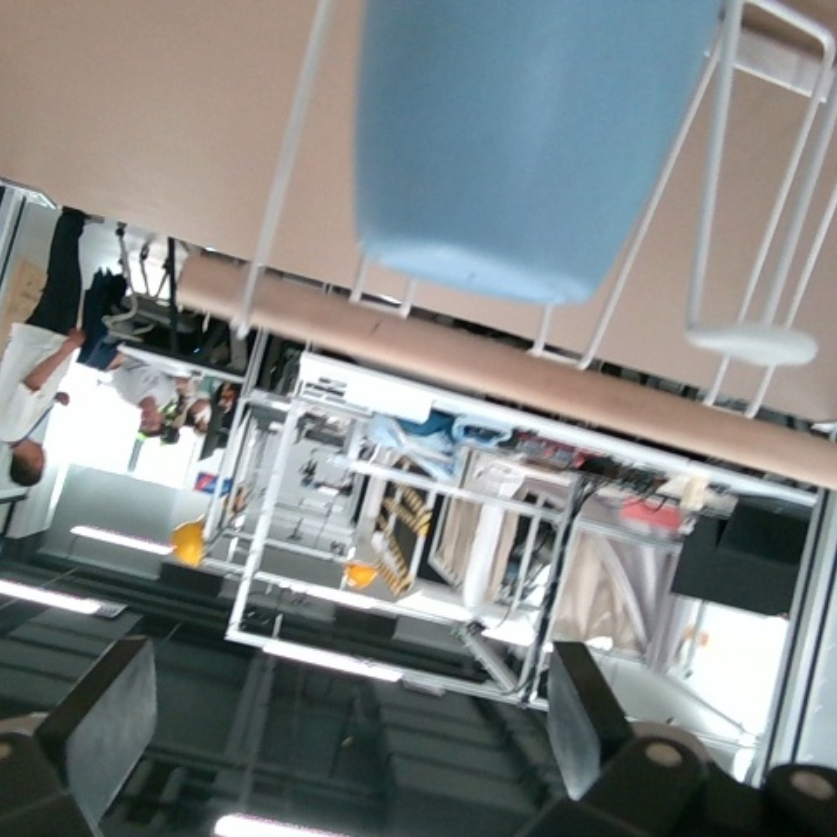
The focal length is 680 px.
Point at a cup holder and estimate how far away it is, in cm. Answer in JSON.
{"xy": [782, 340], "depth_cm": 14.1}
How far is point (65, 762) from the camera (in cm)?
11.1
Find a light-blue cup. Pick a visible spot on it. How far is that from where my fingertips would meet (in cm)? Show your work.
Where the fingertips would meet: at (351, 681), depth ≈ 16.4 cm
Light-blue cup: at (529, 140), depth ≈ 13.2 cm
Ahead = object depth − fingertip depth = 13.2 − 16.4 = -3.2 cm
Right of the fingertips ≈ 3.7 cm
Down from the fingertips ≈ -11.8 cm
Total distance = √(ahead² + right² + down²) = √((-3.2)² + 3.7² + (-11.8)²) = 12.8 cm
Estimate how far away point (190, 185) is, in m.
0.627
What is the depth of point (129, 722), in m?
0.136
